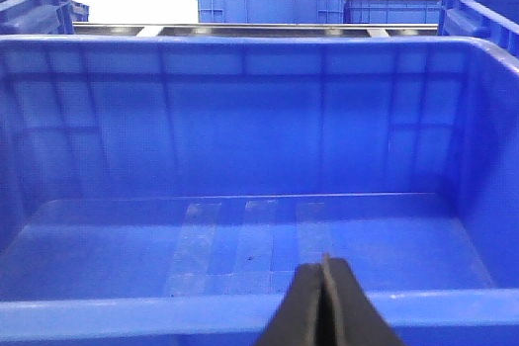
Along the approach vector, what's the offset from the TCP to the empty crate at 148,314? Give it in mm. 24 millimeters
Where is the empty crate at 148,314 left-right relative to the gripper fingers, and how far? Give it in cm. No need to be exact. left: 5 centimeters
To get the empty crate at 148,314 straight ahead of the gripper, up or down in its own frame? down
